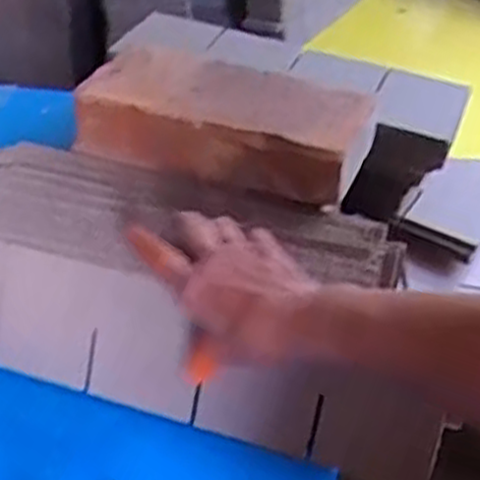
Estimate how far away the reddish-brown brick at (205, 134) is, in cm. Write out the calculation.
Edge pixels: (75, 90), (350, 152)
Real span ≈ 25.4 cm
Apparent span = √((350 − 75)² + (152 − 90)²) = 282 px
Focal length ≈ 790 px
Distance = focal length × real span / apparent span = 790 × 25.4 / 282 = 71.2 cm
